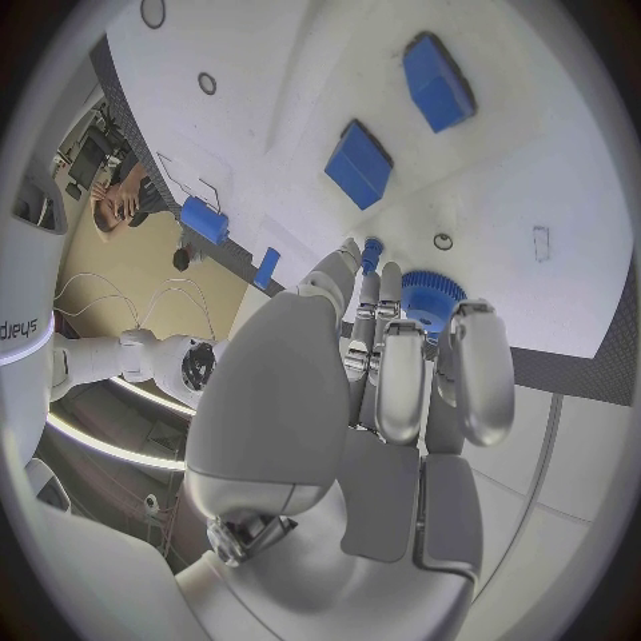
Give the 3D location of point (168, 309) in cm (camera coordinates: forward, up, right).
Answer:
(165.3, 12.2, -179.0)

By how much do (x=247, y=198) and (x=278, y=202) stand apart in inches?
1.57

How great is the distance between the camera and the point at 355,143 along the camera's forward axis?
0.053 m

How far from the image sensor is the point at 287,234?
0.163m

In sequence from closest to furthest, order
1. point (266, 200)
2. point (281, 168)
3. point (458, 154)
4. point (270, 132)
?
point (458, 154) → point (270, 132) → point (281, 168) → point (266, 200)

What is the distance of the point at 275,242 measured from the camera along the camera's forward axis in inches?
6.80

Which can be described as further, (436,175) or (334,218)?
(334,218)

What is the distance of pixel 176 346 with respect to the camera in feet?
0.930

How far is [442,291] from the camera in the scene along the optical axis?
0.347 ft

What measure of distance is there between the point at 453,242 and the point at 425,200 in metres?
0.029

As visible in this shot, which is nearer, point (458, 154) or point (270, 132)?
point (458, 154)

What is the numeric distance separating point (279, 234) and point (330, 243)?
0.053m

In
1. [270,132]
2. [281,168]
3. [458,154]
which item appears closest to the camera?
[458,154]

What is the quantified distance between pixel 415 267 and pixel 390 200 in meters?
0.054

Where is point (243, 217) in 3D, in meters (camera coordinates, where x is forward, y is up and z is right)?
(0.180, 0.095, -0.090)

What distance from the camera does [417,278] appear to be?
117mm

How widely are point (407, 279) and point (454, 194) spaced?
6.8 centimetres

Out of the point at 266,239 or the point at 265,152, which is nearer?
the point at 265,152

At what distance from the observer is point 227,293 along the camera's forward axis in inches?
81.51

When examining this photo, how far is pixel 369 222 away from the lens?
0.344 feet

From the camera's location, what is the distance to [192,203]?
17.2 cm

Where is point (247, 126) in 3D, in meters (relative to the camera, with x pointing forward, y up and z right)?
(0.070, 0.083, -0.040)

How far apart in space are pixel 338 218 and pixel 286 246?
7.3 centimetres
